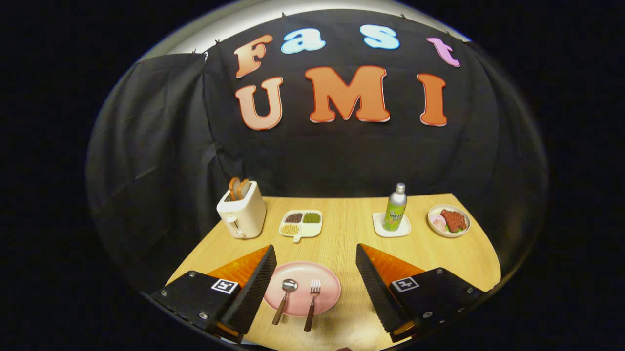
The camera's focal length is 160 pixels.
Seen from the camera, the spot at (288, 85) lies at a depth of 605 millimetres.
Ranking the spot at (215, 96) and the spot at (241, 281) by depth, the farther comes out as the spot at (215, 96).
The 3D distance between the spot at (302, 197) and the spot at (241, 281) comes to 854 millimetres.
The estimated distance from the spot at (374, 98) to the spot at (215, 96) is 902 millimetres.
